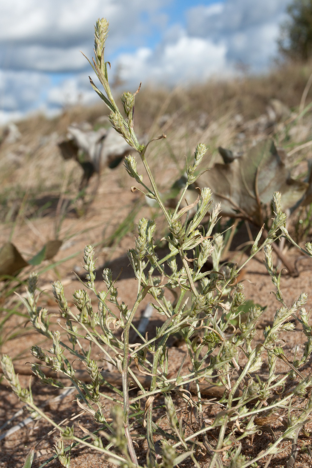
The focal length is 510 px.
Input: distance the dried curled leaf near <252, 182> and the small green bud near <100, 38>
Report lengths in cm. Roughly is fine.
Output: 24cm
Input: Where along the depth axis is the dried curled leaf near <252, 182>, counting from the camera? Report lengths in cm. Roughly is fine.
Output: 45cm
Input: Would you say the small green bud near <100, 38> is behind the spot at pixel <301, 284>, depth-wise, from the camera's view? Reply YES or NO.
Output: NO
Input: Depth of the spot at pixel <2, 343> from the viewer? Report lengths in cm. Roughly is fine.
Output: 47cm
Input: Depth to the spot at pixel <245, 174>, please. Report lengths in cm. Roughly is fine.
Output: 46cm
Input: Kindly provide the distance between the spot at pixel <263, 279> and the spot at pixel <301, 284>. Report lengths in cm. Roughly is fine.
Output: 4cm
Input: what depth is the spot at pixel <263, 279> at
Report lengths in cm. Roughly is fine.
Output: 47cm
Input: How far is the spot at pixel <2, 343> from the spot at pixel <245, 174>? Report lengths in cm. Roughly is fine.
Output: 27cm
